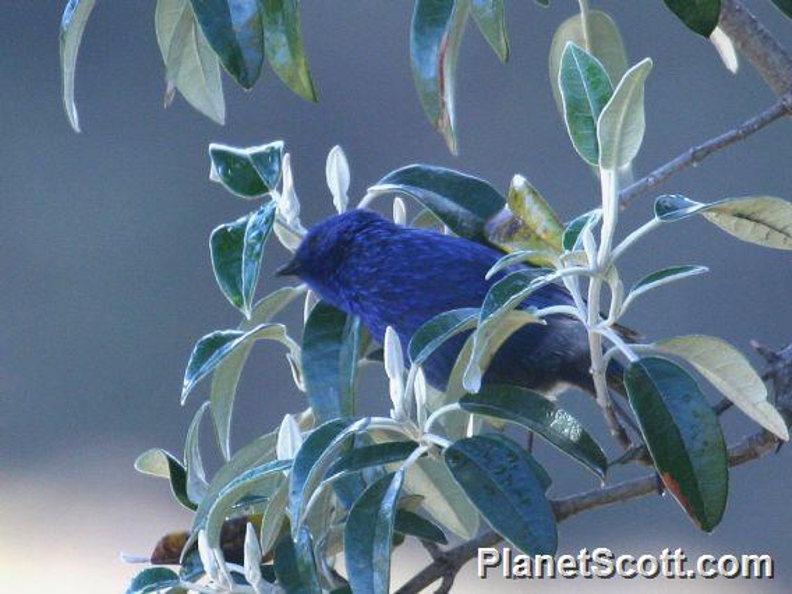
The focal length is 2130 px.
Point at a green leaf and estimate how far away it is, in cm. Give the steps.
Position in the image: (681, 437)
Edges: (647, 357), (717, 524)
Size in pixels = sqrt((717 - 647)^2 + (524 - 357)^2) = 181 px
True size: about 5.4 cm
Depth = focal length * true size / size in pixels = 2130 * 5.4 / 181 = 63.5 cm
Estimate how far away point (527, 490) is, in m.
0.643
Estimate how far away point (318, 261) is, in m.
0.838
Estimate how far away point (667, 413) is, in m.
0.639
